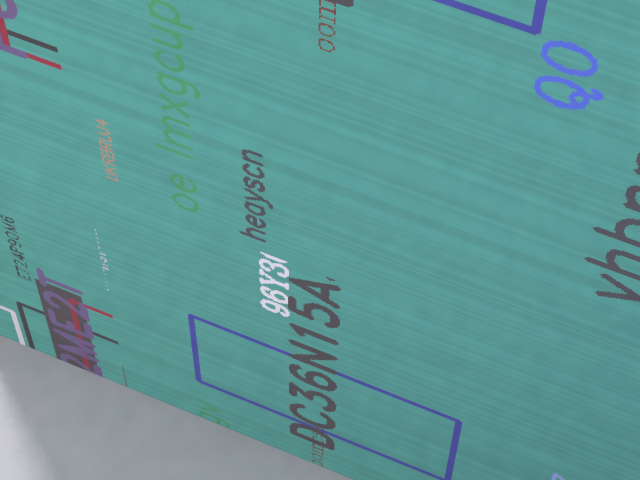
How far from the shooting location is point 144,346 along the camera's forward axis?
44.0 centimetres

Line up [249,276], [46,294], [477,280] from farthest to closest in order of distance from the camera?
[46,294] > [249,276] > [477,280]

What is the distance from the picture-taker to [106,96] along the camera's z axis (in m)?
0.342

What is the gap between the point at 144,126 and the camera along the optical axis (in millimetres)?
345

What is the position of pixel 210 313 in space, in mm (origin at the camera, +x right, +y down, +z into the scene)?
(-28, 19, 406)

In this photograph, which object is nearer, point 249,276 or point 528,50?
point 528,50

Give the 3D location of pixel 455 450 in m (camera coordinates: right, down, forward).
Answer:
(0.035, 0.055, 0.411)

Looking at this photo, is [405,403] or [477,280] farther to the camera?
[405,403]

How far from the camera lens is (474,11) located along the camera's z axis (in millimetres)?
269

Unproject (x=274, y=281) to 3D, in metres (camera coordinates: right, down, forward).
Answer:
(-0.011, 0.010, 0.378)

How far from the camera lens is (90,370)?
47.1 cm

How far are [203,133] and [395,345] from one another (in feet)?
0.251

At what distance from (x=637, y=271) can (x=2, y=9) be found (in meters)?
0.142

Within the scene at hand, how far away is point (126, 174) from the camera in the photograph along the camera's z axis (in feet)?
1.200

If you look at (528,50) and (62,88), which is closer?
(528,50)

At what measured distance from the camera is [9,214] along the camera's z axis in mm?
408

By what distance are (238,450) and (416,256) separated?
13.9 cm

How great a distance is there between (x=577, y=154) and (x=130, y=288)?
0.160 metres

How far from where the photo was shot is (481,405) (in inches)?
15.14

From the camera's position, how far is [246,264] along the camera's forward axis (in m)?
0.377

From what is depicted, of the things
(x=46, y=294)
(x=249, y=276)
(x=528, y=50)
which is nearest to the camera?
(x=528, y=50)

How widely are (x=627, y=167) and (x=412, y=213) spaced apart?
56 mm
